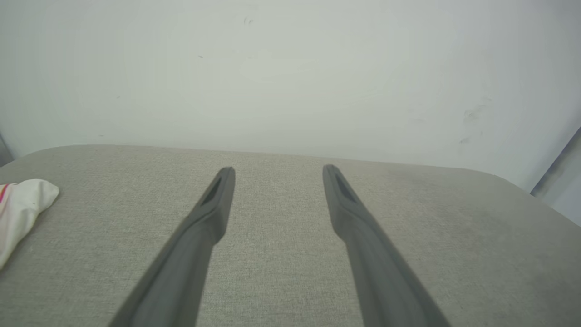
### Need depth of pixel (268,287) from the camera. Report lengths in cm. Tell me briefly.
Pixel (268,287) has a depth from the camera of 21 centimetres.

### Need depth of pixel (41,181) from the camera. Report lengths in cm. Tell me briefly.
Pixel (41,181) has a depth from the camera of 26 centimetres.

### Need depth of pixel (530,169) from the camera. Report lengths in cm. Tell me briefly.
Pixel (530,169) has a depth from the camera of 87 centimetres.

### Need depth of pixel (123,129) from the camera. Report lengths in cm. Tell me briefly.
Pixel (123,129) has a depth from the camera of 59 centimetres.

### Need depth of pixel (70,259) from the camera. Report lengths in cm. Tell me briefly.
Pixel (70,259) has a depth from the camera of 21 centimetres.

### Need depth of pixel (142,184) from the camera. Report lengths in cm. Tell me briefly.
Pixel (142,184) has a depth from the camera of 32 centimetres.

